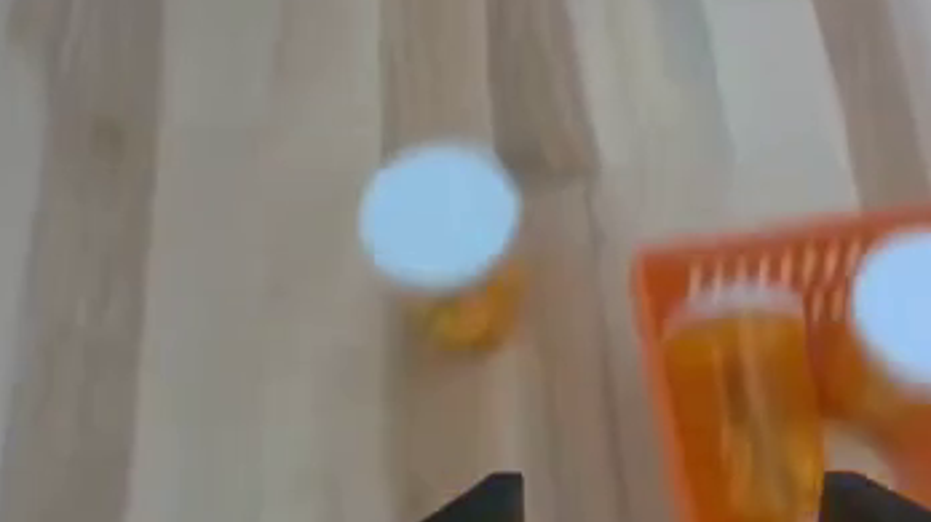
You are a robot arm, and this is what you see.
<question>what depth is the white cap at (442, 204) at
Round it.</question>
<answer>25 cm</answer>
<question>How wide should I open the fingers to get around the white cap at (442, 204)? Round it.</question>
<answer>4 cm</answer>
